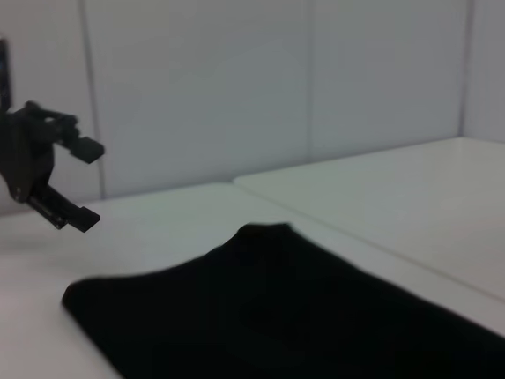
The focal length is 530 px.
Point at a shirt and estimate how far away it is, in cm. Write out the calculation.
Location: (296, 308)
Edge pixels: (63, 300), (427, 300)
Size in the image = 427 - 63 = 364 px
Physical size ≈ 31.7 cm
Depth = focal length · physical size / size in the image = 530 · 31.7 / 364 = 46.2 cm
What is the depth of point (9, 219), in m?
0.71
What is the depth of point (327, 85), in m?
0.96
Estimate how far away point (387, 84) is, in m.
1.03
